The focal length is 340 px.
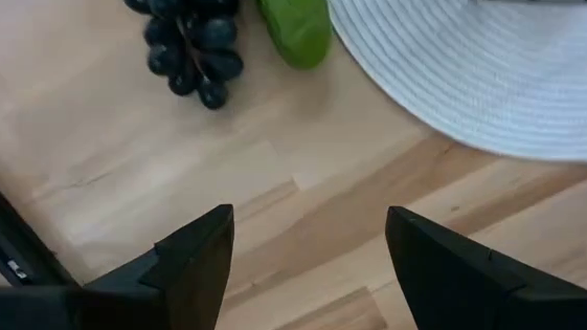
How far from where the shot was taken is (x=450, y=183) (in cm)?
22.8

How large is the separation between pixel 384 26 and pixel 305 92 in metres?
0.060

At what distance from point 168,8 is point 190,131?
0.243 feet

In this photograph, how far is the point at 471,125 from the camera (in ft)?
0.713

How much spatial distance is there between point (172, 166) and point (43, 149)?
8.1 cm

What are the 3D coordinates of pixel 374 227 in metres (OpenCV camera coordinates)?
(0.055, 0.043, 0.235)

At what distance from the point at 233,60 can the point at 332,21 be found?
6.2 centimetres

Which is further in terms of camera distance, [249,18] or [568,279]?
[568,279]

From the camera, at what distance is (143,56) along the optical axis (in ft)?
0.647

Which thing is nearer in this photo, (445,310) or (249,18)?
(445,310)

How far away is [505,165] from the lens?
0.743 ft

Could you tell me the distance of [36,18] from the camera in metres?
0.189

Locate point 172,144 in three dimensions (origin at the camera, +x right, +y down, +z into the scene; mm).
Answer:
(-77, -13, 212)

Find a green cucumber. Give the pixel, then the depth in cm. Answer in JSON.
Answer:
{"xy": [292, 14], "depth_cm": 16.7}

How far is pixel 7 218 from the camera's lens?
0.212 m

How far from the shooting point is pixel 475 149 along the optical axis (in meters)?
0.223

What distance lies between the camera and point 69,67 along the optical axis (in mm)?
197

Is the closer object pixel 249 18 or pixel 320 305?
pixel 249 18
